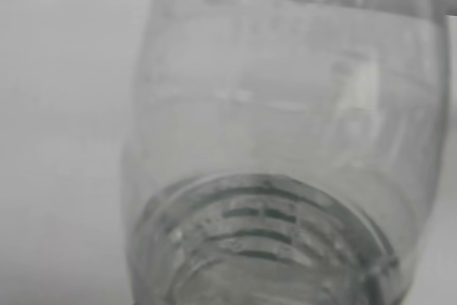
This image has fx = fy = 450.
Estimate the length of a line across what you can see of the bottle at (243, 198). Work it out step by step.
Physical size ≈ 18.1 cm
Edges: (123, 198), (434, 198)
Size in the image = 434 - 123 = 311 px
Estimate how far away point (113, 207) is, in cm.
24.7
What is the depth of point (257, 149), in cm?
30.5
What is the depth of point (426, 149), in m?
0.320
